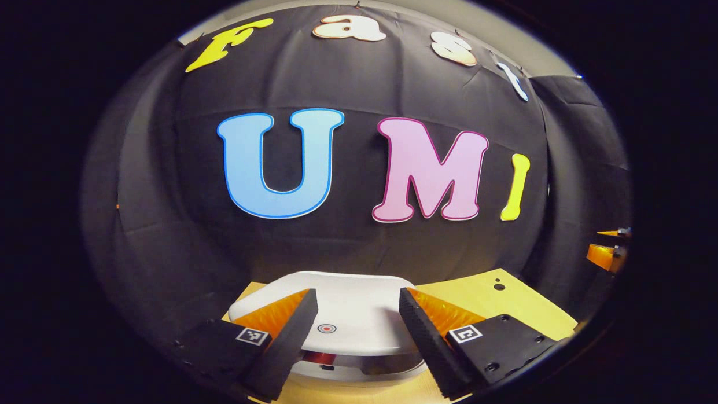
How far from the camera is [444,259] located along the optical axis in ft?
1.913

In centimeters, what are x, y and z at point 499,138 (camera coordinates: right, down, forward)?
(46.9, -24.7, 45.0)

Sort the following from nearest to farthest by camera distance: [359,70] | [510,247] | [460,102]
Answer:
[359,70] < [460,102] < [510,247]

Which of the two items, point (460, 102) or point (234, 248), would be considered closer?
point (460, 102)

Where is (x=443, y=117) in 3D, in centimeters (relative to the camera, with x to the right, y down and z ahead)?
(23.2, -26.5, 42.2)

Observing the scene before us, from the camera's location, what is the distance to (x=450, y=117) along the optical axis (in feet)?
1.387

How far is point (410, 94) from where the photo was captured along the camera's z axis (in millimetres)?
398

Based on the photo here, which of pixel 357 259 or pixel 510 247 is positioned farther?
pixel 510 247

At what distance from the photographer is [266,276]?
52.6 centimetres

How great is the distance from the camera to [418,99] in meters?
0.404

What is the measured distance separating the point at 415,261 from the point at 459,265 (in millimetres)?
217

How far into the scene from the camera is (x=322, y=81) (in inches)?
14.31

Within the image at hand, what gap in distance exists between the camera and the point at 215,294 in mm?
504

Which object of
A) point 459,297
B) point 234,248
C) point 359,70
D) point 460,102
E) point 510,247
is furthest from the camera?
point 510,247

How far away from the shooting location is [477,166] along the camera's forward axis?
0.467 m

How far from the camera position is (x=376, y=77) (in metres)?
0.377

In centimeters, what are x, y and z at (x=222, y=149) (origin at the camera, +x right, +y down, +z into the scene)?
(-34.9, -16.0, 36.2)

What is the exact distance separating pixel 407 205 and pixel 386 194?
6.8 centimetres

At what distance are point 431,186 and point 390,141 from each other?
0.175 m

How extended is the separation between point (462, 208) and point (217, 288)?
962mm

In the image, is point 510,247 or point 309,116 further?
point 510,247

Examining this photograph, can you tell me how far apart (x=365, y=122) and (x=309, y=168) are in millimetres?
186

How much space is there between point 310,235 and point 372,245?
0.597ft
